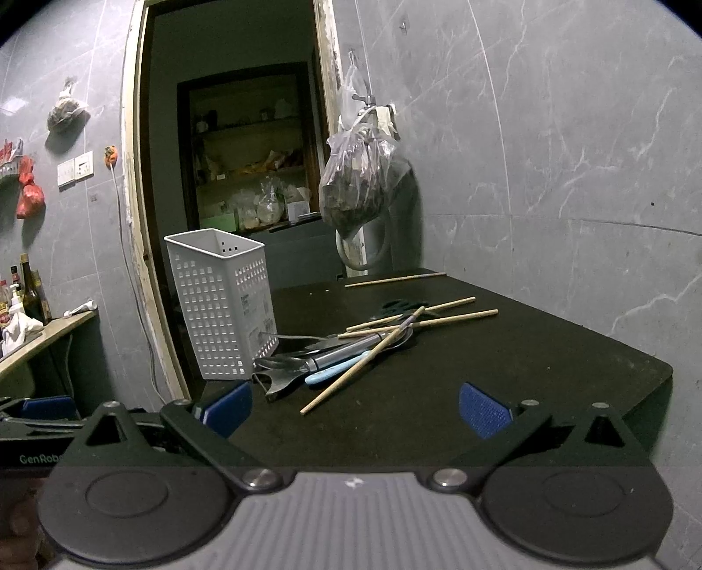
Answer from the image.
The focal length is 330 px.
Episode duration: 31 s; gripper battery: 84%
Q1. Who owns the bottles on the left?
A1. The photo can't show who owns the bottles.

Q2. Camera-to-utensils at (334, 355) range? Reply in plain English.
A2. The utensils at (334, 355) sit about 36.3 centimeters away.

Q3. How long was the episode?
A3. The episode lasted 31 s.

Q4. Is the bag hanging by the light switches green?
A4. No, it's red.

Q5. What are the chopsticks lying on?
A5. The dark tabletop

Q6. Distance between the utensils at (334, 355) and the spot at pixel (618, 271) please
Reply in plain English.
A6. It's about 36.1 centimeters.

